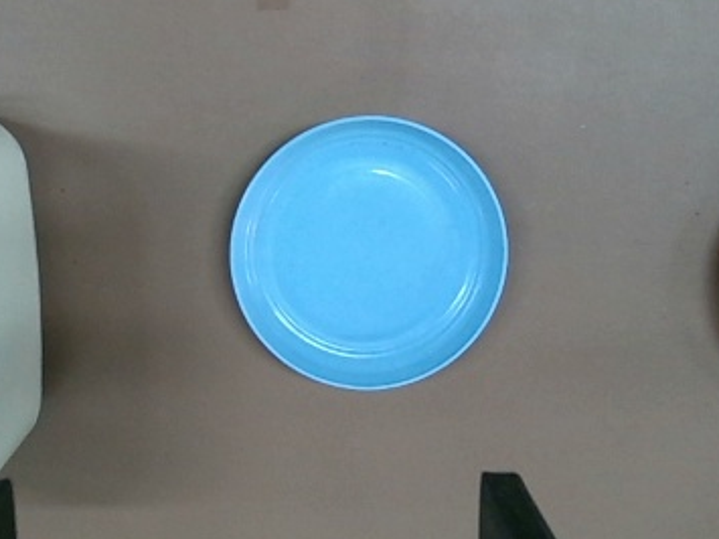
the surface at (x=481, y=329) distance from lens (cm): 58
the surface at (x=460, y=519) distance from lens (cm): 64
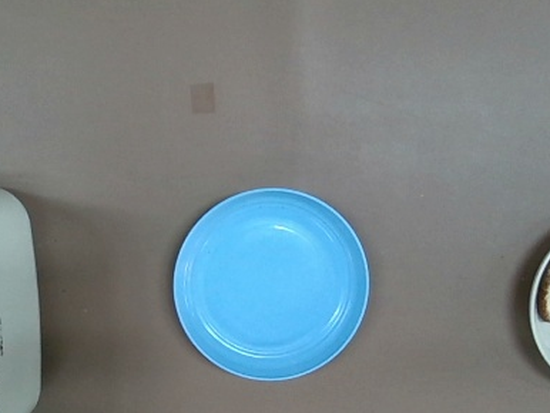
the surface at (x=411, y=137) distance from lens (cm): 59
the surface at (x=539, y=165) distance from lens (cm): 61
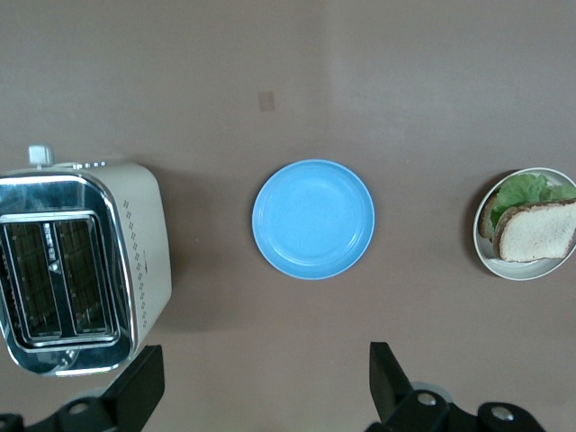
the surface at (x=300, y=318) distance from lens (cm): 62
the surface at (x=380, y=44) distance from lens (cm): 53
